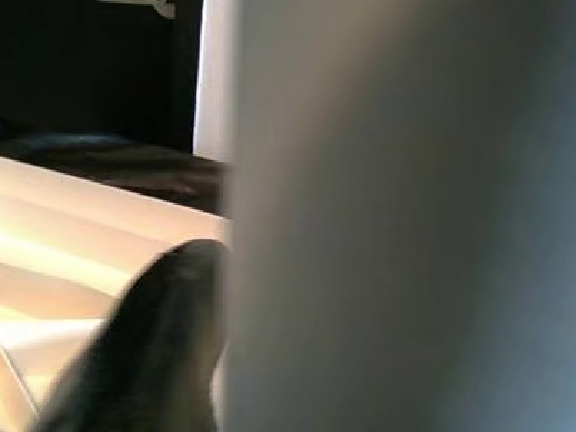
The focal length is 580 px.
Q: distance from camera to the spot at (532, 384)? (Unit: inches)
A: roughly 2.1 in
Q: distance from camera to the spot at (350, 93)? (Unit: inches)
A: roughly 2.4 in
Q: distance from camera to the spot at (516, 39)? (Unit: inches)
A: roughly 1.8 in
Q: distance from camera to the spot at (328, 136)? (Unit: inches)
A: roughly 2.5 in
Q: distance from camera to the spot at (338, 313)? (Unit: inches)
A: roughly 2.4 in
Q: distance from camera to the spot at (566, 37)? (Unit: inches)
A: roughly 1.8 in
Q: Quick one: depth of the spot at (359, 286)? (Unit: inches)
A: roughly 2.3 in
